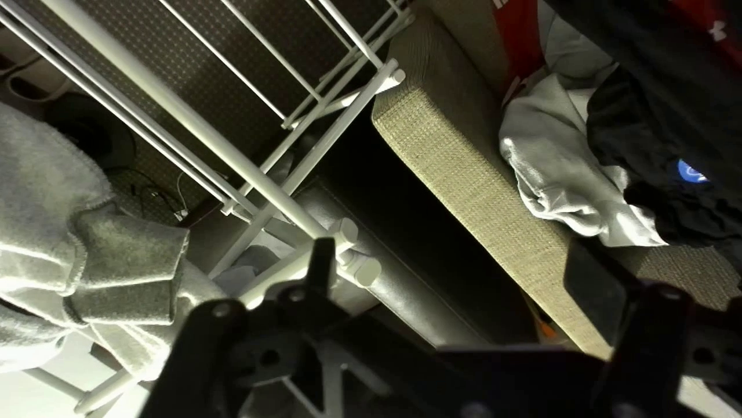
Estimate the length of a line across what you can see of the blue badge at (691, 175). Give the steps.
True size ≈ 3.5 cm
Opposite edges: (677, 166), (701, 182)
Size in pixels = √((701 - 677)² + (182 - 166)²) = 29 px
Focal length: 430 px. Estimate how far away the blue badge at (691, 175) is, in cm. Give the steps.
Depth = focal length × true size / size in pixels = 430 × 3.5 / 29 = 51.9 cm
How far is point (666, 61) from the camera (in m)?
0.466
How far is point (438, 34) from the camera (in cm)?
68.7
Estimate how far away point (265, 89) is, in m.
1.275
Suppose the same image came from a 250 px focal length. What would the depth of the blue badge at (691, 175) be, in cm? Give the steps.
Depth = focal length × true size / size in pixels = 250 × 3.5 / 29 = 30.2 cm
